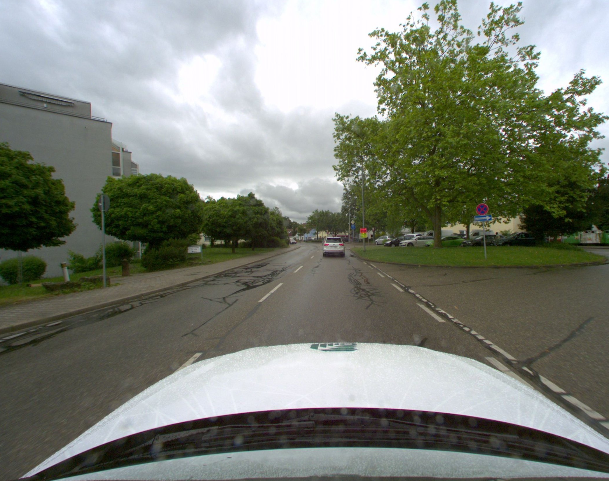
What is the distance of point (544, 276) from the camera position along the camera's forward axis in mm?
9812

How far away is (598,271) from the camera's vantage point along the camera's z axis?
1051cm

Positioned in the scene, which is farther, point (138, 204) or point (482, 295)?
point (138, 204)

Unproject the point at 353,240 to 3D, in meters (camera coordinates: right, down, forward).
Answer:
(11.49, -0.01, 64.33)

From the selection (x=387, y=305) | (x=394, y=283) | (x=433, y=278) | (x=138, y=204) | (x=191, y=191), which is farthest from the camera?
(x=191, y=191)

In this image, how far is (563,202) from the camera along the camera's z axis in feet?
56.0

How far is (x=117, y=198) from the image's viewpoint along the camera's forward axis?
18.0 meters

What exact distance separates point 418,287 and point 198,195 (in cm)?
1659

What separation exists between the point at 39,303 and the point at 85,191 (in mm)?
18688

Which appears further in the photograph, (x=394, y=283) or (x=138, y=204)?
(x=138, y=204)

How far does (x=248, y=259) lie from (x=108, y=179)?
34.5 feet

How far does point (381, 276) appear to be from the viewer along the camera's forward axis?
1120cm

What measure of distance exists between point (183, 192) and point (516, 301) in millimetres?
19040

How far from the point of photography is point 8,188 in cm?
958

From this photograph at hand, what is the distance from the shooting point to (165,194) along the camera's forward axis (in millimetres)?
18633

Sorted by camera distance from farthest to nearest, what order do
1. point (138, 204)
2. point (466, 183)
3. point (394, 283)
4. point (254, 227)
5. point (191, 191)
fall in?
point (254, 227)
point (191, 191)
point (138, 204)
point (466, 183)
point (394, 283)

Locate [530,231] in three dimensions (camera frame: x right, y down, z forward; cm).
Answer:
(1736, -68, 2009)

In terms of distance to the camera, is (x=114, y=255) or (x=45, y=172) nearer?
(x=45, y=172)

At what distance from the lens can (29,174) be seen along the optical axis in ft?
34.4

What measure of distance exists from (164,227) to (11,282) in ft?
31.4

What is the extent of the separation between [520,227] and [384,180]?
12032 millimetres

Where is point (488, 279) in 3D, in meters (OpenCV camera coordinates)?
(6.54, 1.38, 9.49)

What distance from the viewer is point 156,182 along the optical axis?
60.9 feet
